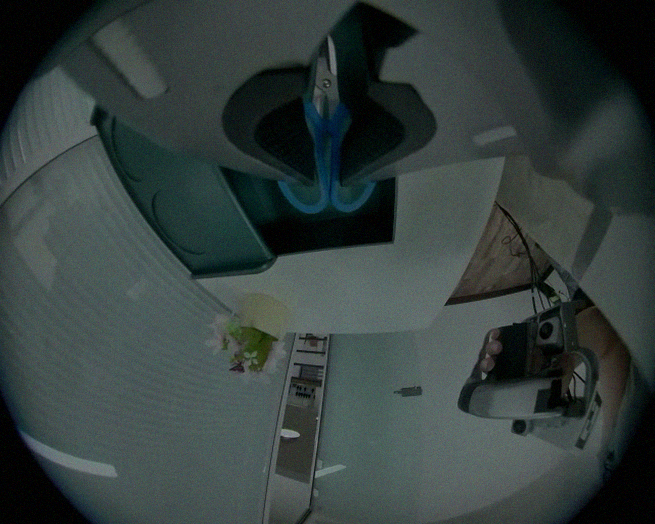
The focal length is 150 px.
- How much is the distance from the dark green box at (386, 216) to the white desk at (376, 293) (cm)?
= 19.3
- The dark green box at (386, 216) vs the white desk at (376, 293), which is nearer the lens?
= dark green box
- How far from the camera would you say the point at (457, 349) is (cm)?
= 108.8
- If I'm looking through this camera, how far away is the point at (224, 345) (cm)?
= 27.8
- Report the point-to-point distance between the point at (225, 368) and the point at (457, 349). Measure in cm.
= 177.8
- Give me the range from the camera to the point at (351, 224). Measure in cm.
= 16.7
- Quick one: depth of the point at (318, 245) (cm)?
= 15.2
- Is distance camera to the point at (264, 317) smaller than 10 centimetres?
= No.
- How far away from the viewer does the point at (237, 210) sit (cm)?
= 12.0
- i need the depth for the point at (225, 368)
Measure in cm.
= 39.5
